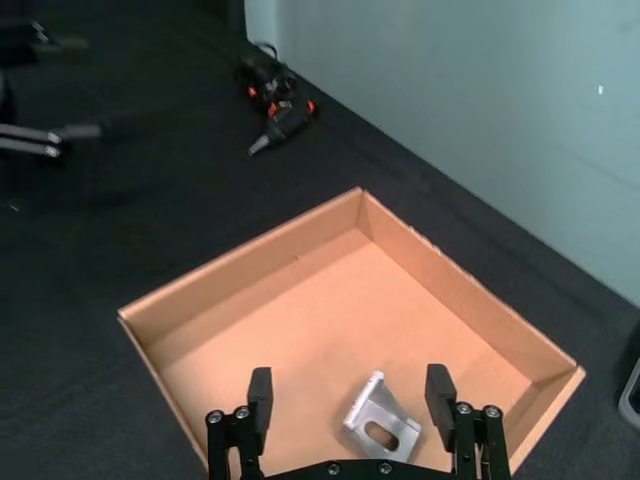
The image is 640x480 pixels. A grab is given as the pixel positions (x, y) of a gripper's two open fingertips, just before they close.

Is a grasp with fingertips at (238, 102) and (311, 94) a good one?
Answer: Yes

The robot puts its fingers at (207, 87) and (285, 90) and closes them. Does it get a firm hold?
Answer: No

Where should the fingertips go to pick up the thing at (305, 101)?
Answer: [[243, 105], [309, 95]]

